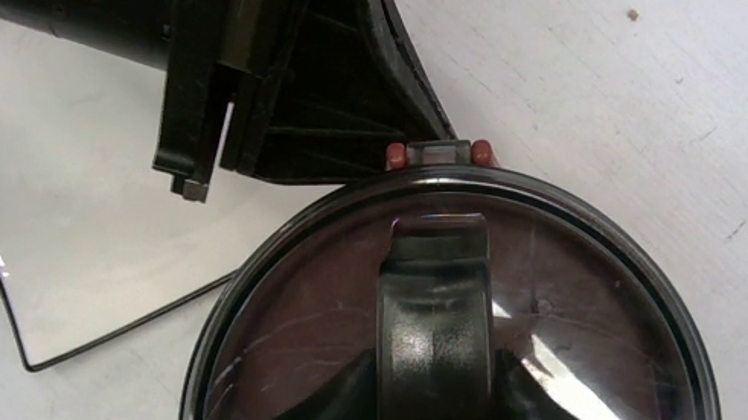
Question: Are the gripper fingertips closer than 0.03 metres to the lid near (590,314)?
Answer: Nope.

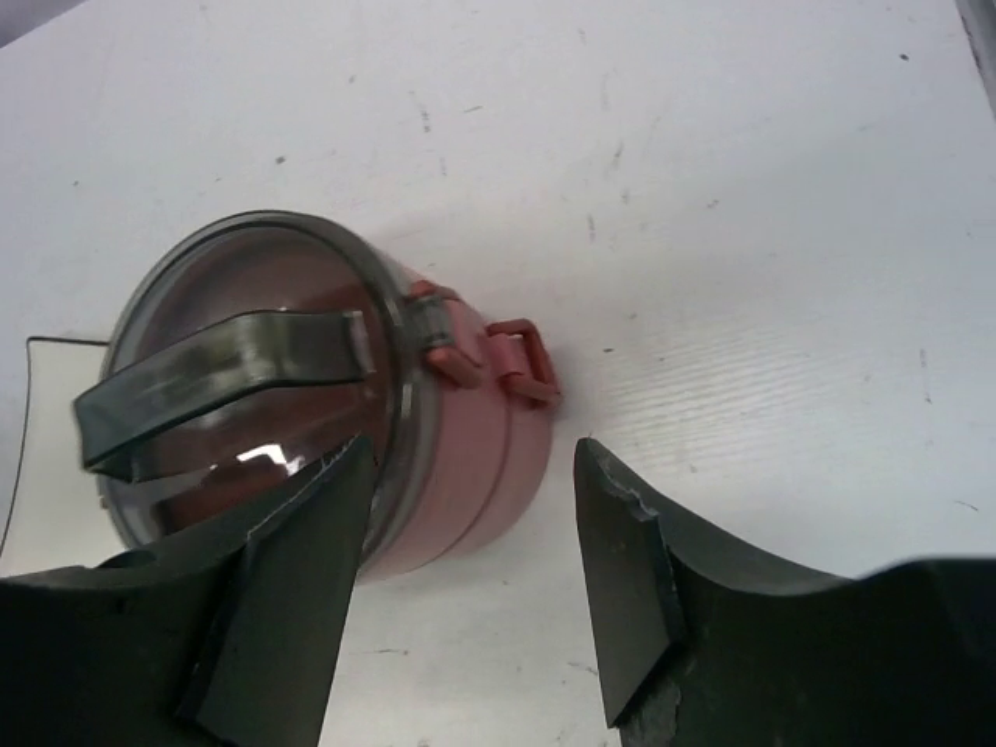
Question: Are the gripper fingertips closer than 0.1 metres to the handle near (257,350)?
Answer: Yep.

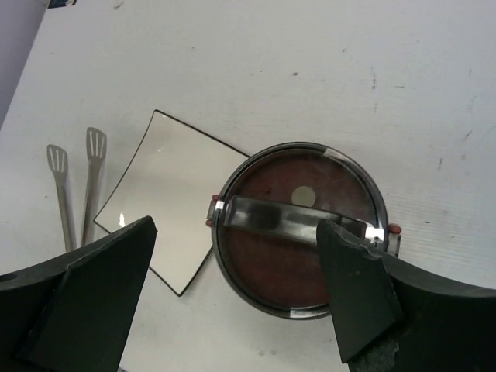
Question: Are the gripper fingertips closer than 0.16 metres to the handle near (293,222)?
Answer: Yep.

